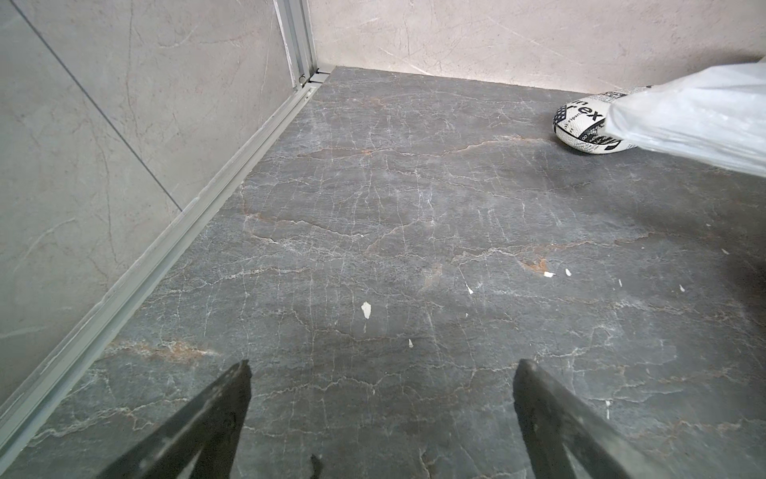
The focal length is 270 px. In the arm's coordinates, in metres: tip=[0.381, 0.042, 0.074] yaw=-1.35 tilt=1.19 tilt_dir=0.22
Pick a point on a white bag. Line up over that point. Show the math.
White bag: pixel (698, 117)
Spot straight below the gripper: (383, 413)
Gap right in the picture ≈ 0.181 m
Gap up in the picture ≈ 0.119 m
Picture right, in the arm's axes = (cos(yaw), sin(yaw)) = (cos(-1.35), sin(-1.35)) = (0.219, -0.976)
Picture up, in the arm's axes = (-sin(yaw), cos(yaw)) = (0.976, 0.219)
Move = gap right · picture right + gap up · picture up = 0.181 · (0.219, -0.976) + 0.119 · (0.976, 0.219) = (0.156, -0.151) m
New position = tip + move = (0.381, 0.042) + (0.156, -0.151) = (0.537, -0.109) m
Length of the move = √(0.156² + (-0.151)²) = 0.217 m
Already lined up (within 0.02 m)? 0.217 ≥ 0.02, so no
